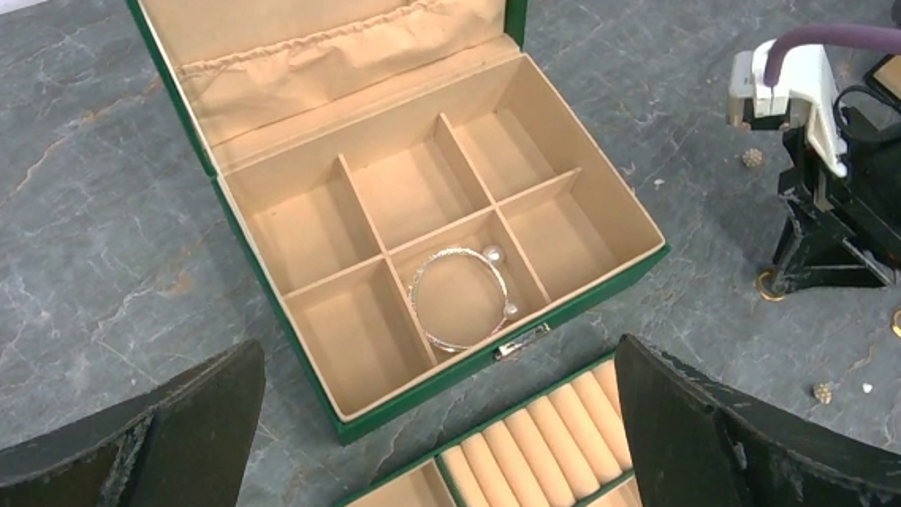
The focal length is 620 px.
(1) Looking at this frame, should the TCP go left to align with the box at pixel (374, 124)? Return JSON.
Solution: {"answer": true}
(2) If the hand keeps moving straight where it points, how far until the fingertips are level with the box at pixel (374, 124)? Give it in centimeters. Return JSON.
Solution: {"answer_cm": 25.2}
